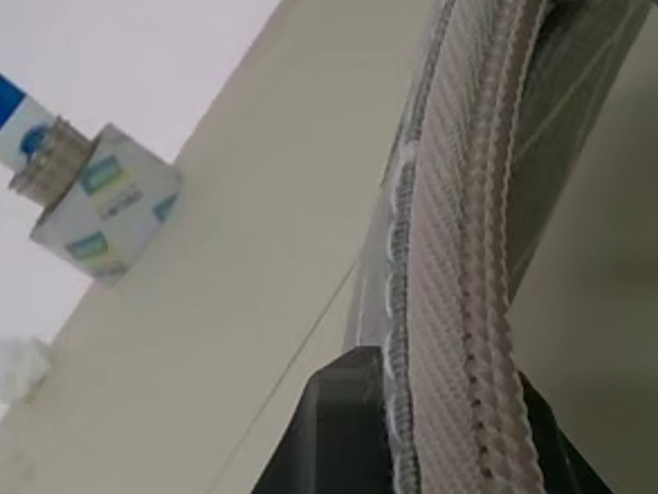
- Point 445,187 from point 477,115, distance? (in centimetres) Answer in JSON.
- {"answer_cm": 0.8}
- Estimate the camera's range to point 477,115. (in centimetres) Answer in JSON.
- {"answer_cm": 7.5}
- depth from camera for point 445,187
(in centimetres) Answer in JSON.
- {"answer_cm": 7.2}
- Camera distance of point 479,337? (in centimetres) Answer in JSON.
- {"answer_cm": 6.7}
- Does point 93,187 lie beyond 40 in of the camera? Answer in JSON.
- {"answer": false}
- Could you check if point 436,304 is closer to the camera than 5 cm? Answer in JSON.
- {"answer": false}
